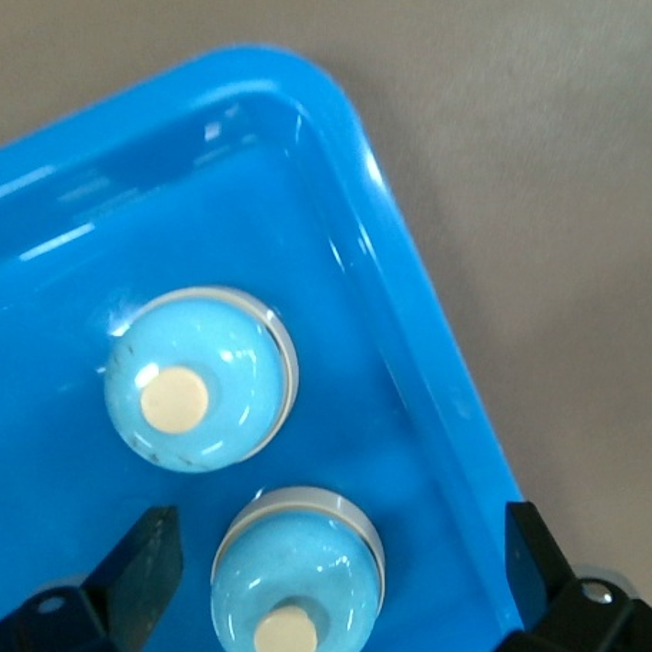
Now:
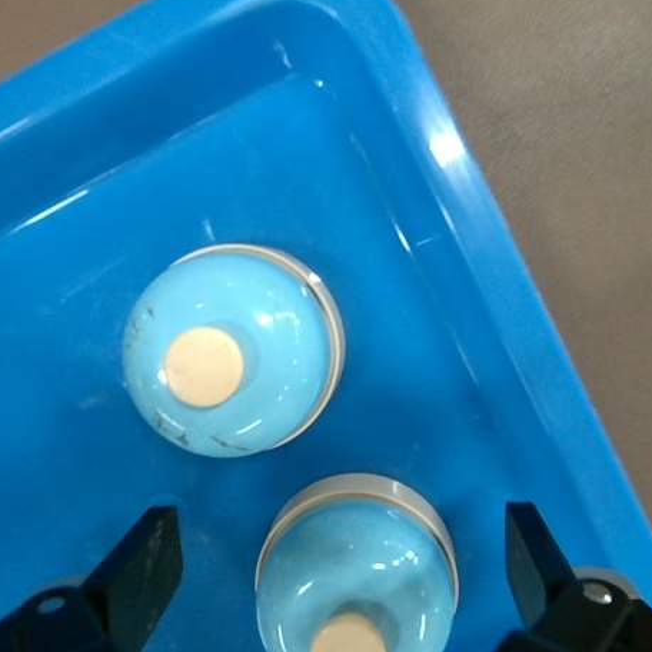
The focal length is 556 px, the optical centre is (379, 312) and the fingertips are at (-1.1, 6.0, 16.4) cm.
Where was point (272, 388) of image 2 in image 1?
[233, 415]
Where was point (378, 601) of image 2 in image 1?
[314, 597]
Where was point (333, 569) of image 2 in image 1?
[278, 569]
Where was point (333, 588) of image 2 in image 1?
[277, 585]
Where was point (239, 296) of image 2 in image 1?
[206, 338]
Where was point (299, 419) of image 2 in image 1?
[256, 440]
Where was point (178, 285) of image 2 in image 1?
[155, 327]
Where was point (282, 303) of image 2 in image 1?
[242, 344]
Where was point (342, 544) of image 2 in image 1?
[287, 548]
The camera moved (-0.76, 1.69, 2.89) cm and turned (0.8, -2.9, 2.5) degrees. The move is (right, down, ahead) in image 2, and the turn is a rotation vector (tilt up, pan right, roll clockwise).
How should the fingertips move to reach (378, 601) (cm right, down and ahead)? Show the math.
Same point in image 1: (314, 597)
Lens distortion: small
Without the rotation = (314, 597) rotated by (-0.8, 2.9, -2.5) degrees = (355, 608)
Shift in x = 355 − 378 = -23 px
Pixels from centre = 355 − 379 = -24 px
Depth = (focal length × move right − pixels from centre × move ahead) / shift = (556 × (-0.76) − (-24) × 2.89) / (-23) = (-422.56 − (-69.36)) / (-23) = -353.2 / (-23) = 15.4 cm
Right of the camera = (x − centre x) × depth / focal length = (378 − 379) × 15.4 / 556 = 0.0 cm
Down from the camera = (y − centre y) × depth / focal length = (601 − 312) × 15.4 / 556 = 8.0 cm
Offset = (right, down, depth) − fingertips = (0.0, 8.0, 15.4) − (-1.1, 6.0, 16.4) = (1.1, 2.0, -1.0) cm
Would the fingertips close on that exact spot? no
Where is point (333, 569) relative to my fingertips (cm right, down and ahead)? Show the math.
Same point in image 1: (278, 569)
Lens distortion: small, but the parallax is too slight for a reliable depth
Depth by eye ≈ 15.0 cm
Right of the camera = (x − centre x) × depth / focal length = (333 − 379) × 15.0 / 556 = -1.2 cm
Down from the camera = (y − centre y) × depth / focal length = (569 − 312) × 15.0 / 556 = 6.9 cm
Offset = (right, down, depth) − fingertips = (-1.2, 6.9, 15.0) − (-1.1, 6.0, 16.4) = (-0.1, 0.9, -1.4) cm
Would the fingertips close on that exact spot? yes
